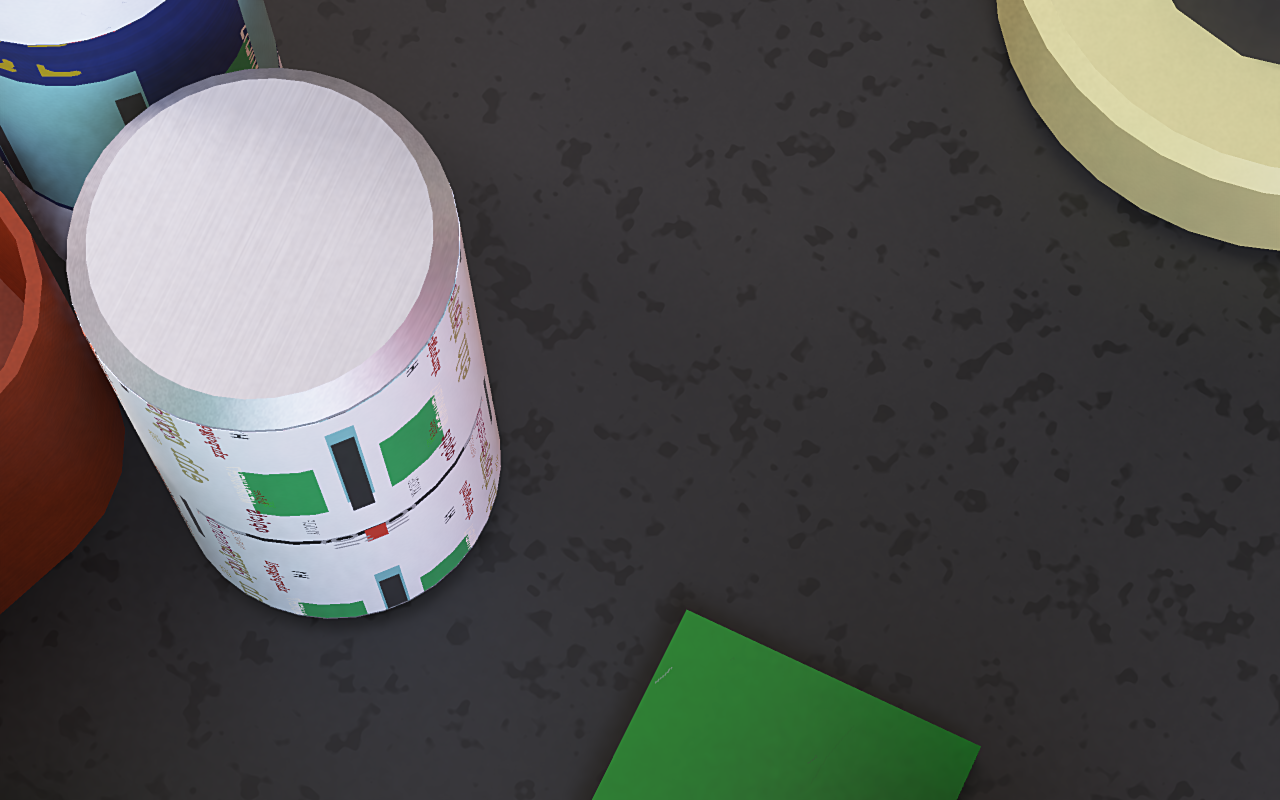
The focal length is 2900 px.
Prompt: In this image, is pixel 71,190 over 100 cm away from the camera? Yes or no?
Response: No

Prompt: Range to pixel 1131,85? [cm] Tell me briefly.
Response: The scene depth at pixel 1131,85 is 58.5 cm.

Prompt: Distance from camera to pixel 61,497 minus distance to the can at 293,336: what is it? [cm] Use a full sentence.
Response: Compared with the can at 293,336, pixel 61,497 is farther from the lens by 9.4 cm.

Prompt: camera distance: pixel 452,250 less than pixel 75,517? Yes or no?
Response: Yes

Prompt: So how far away from us is pixel 287,310 in this picture? [cm] Tell me briefly.
Response: The range from the camera to pixel 287,310 is 47.8 cm.

Prompt: Quick one: depth of pixel 352,182? [cm] Tell me briefly.
Response: From the lens, pixel 352,182 is about 48.5 cm away.

Prompt: Find the distance between pixel 1131,85 and the can at 293,336. [cm] Use a full sentence.
Response: Measured in 3D, the distance from pixel 1131,85 to the can at 293,336 is 19.8 cm.

